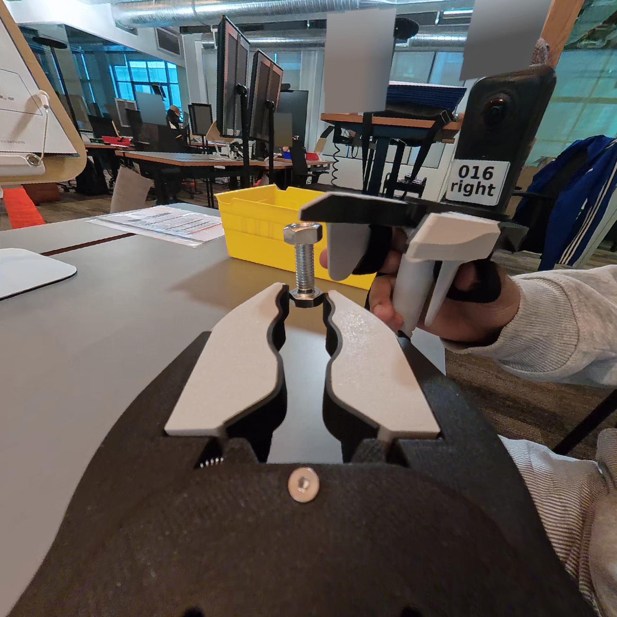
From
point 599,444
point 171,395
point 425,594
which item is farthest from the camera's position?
point 599,444

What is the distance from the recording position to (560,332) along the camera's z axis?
8.20 inches

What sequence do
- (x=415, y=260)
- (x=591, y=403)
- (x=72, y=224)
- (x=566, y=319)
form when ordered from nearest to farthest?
(x=415, y=260) → (x=566, y=319) → (x=72, y=224) → (x=591, y=403)

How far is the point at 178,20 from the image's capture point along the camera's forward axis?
15.385 feet

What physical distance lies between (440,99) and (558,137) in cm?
510.8

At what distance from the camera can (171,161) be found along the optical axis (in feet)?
6.37

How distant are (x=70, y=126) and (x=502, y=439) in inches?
25.82

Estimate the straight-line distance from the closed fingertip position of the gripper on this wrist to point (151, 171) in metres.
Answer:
2.68

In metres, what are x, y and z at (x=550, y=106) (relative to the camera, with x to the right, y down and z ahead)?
(4.052, -3.390, 4.338)

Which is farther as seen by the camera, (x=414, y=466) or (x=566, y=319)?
(x=566, y=319)

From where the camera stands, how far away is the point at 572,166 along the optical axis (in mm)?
1664

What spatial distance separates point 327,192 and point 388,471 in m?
0.13

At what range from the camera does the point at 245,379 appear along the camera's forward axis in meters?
0.08

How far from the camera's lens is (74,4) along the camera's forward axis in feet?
15.23

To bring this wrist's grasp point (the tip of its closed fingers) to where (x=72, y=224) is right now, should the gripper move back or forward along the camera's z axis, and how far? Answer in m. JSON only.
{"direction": "forward", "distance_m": 0.393}

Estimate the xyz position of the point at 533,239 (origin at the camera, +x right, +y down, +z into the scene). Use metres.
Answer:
(1.564, -0.479, 1.799)

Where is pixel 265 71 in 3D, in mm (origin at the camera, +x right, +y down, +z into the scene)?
(-191, -1061, 1159)

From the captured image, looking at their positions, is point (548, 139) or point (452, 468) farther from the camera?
point (548, 139)

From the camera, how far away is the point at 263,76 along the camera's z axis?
1159 millimetres

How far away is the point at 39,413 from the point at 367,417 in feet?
0.81

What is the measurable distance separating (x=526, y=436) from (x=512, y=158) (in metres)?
1.27

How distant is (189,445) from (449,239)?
0.372ft

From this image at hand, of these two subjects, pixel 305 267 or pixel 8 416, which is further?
pixel 8 416

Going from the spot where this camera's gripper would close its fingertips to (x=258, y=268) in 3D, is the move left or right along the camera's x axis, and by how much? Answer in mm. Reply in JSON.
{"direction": "left", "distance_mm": 84}

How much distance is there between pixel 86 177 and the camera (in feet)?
12.11

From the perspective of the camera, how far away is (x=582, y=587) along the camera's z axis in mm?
181

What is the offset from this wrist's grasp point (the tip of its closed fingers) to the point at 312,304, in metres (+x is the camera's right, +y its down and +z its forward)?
(0.003, 0.007, -0.013)
